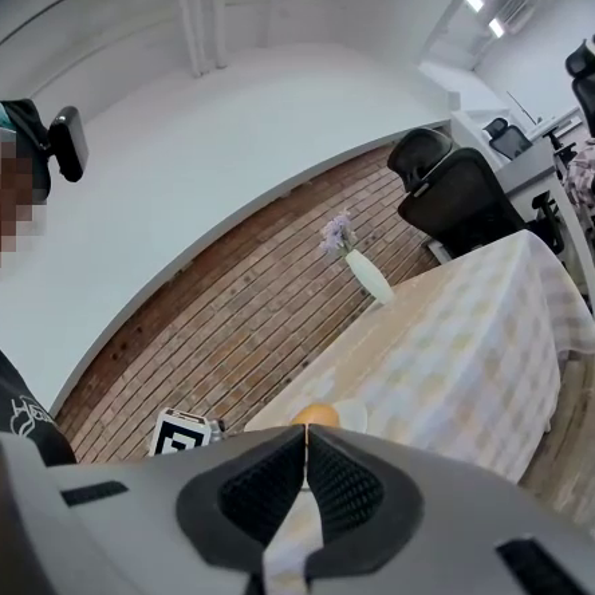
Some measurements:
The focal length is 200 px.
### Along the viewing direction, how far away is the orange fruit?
roughly 26.4cm

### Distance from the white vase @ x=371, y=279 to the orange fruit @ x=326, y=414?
roughly 52.1cm

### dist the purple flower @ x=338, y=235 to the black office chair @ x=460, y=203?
roughly 57.2cm

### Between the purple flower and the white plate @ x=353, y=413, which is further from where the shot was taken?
the purple flower

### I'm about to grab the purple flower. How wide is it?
roughly 11.7cm

